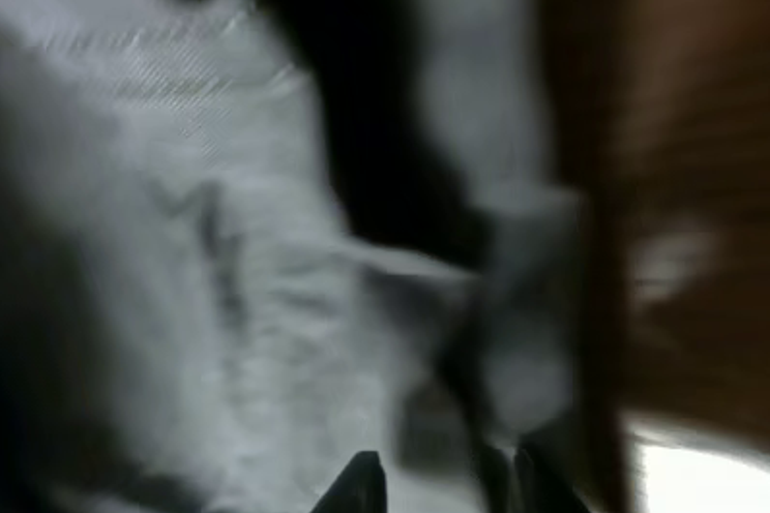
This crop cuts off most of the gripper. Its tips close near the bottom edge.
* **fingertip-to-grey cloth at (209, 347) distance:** 3 inches.
